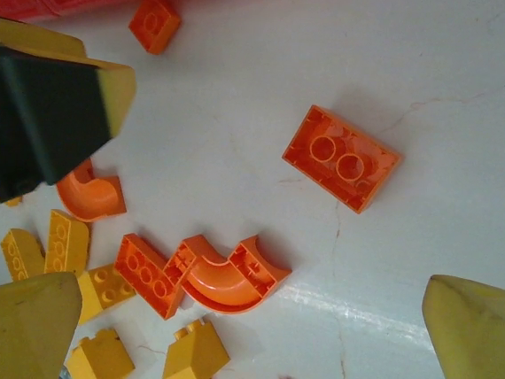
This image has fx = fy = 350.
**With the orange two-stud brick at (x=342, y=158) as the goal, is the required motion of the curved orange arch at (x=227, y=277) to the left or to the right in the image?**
Right

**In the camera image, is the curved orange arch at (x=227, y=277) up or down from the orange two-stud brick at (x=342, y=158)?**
Down

